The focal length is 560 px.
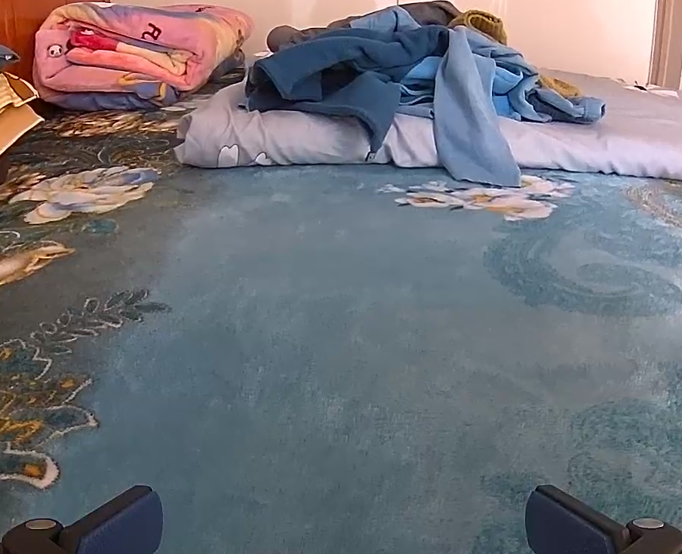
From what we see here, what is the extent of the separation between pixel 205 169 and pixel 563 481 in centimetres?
59.0

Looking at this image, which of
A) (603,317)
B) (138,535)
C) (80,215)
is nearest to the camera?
(138,535)

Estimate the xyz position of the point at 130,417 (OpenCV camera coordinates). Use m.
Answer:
(-0.110, 0.071, 0.271)

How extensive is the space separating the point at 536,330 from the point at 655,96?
1405 mm

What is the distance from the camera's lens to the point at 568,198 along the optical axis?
0.604 metres

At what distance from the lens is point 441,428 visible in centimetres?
26.8

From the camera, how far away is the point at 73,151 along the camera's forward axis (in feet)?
2.768

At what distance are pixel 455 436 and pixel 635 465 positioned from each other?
0.307ft

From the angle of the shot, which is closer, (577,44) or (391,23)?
(391,23)

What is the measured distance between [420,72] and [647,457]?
1.959ft

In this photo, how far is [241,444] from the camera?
257 mm

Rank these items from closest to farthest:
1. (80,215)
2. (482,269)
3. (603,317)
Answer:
(603,317)
(482,269)
(80,215)

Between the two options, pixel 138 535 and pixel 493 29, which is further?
pixel 493 29

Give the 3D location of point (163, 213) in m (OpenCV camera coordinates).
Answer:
(-0.186, -0.070, 0.569)

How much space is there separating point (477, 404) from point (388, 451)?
6.0cm

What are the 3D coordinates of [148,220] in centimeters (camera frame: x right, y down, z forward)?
(-19.5, -6.1, 55.2)

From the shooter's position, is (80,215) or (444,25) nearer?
(80,215)

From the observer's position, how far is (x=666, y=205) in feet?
1.954

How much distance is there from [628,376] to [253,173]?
1.642ft

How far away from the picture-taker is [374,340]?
1.120 feet

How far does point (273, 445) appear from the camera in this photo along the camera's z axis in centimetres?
25.7

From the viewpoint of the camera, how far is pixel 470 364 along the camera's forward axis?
31.7cm

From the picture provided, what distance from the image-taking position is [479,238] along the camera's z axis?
49.5cm
